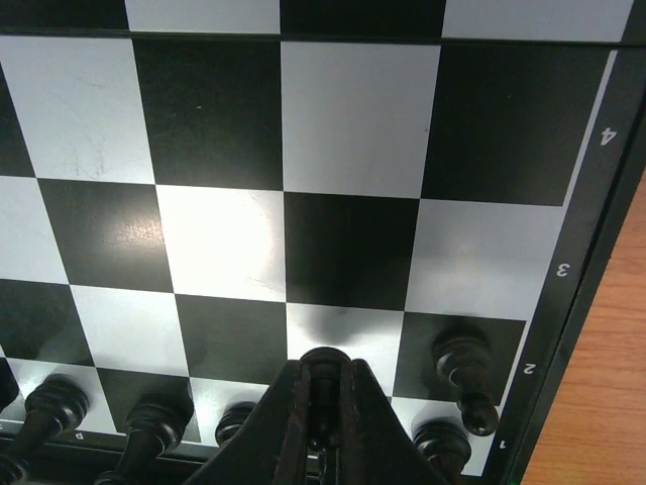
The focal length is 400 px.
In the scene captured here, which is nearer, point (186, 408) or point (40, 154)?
point (40, 154)

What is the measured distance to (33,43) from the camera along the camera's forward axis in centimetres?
8.4

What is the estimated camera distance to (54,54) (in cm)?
8.4

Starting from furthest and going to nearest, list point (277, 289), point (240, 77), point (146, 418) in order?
1. point (146, 418)
2. point (277, 289)
3. point (240, 77)

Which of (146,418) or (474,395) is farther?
(146,418)

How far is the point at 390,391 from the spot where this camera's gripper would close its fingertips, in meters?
0.031

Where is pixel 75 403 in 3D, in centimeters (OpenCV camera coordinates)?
(-8.2, 5.3, 12.9)

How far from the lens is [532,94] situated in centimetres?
7.8

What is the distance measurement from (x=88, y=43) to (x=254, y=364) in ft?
0.298

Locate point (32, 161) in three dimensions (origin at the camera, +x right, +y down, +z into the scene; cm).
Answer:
(-7.2, -2.0, 9.6)

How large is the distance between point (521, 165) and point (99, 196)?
100 mm

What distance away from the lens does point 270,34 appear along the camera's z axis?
3.09 inches

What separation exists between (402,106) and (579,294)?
6.4 centimetres

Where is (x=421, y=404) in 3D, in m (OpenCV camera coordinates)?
(0.029, 0.049, 0.119)

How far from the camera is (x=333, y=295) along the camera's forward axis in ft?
0.342

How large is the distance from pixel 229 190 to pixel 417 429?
9.3 cm

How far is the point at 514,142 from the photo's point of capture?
0.271 ft

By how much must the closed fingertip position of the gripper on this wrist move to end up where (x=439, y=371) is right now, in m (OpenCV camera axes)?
(0.030, 0.001, 0.011)

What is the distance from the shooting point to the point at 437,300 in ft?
0.334

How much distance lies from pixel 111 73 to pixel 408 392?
0.113 m

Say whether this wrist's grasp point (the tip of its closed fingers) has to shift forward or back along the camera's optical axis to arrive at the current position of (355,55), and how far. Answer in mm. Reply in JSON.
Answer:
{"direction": "back", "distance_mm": 17}

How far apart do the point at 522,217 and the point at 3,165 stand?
0.126m

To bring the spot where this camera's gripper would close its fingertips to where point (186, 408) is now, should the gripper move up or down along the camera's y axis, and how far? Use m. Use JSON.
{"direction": "down", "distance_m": 0.021}

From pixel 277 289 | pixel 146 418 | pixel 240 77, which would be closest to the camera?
pixel 240 77

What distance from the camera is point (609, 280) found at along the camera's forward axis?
0.367ft

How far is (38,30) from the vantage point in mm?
83

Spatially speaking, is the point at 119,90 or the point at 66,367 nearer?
the point at 119,90
